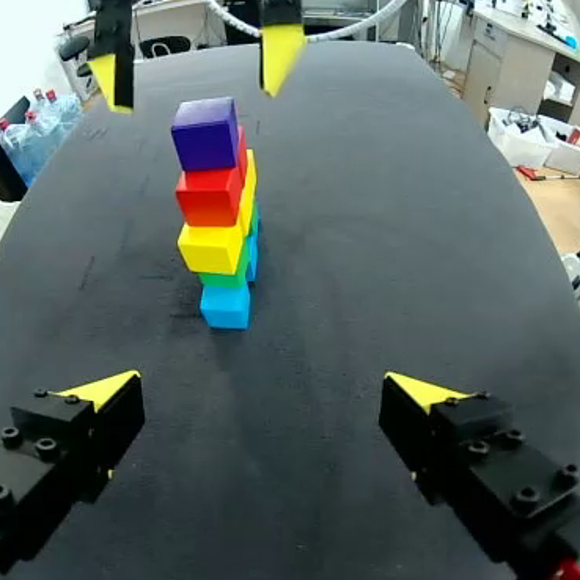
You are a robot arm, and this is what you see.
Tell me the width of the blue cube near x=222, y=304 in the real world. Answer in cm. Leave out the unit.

3.5

